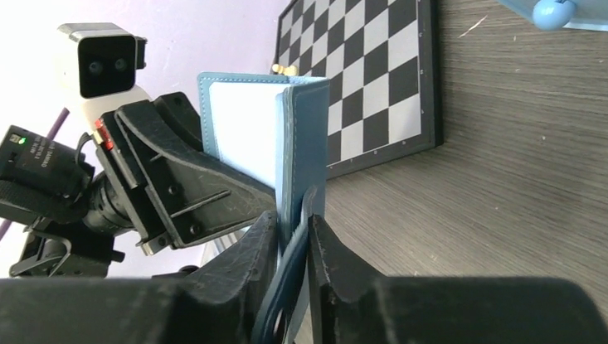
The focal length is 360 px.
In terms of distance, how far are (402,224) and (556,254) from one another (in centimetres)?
12.3

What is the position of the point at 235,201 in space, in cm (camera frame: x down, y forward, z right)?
(1.8, 21.6, -4.2)

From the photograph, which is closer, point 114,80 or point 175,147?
point 175,147

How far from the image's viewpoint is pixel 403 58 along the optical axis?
0.319 metres

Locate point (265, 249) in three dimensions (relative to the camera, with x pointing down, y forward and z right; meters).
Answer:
(0.022, 0.099, -0.011)

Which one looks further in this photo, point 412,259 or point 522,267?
point 412,259

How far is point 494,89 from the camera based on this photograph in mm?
261

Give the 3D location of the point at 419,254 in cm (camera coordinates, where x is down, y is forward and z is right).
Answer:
(6.8, 29.2, 9.4)

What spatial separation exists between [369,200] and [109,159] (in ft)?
0.764

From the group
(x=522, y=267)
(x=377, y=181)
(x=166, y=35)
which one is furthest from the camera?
(x=166, y=35)

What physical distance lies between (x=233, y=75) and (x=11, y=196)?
0.187 meters

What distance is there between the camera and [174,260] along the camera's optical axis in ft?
2.602

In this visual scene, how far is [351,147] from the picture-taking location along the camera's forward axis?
36.5cm

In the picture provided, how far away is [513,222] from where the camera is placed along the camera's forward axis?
232mm

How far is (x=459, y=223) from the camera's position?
0.871 feet

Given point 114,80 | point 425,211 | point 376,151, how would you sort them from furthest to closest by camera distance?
1. point 376,151
2. point 425,211
3. point 114,80

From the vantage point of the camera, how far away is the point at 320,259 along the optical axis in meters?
0.092

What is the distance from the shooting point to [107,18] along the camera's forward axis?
23.27 inches

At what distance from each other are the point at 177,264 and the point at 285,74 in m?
0.517

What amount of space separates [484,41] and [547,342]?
29.4cm

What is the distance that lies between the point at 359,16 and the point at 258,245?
1.170 feet

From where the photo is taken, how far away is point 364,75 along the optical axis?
14.38 inches

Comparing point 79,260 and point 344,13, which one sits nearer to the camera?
point 79,260
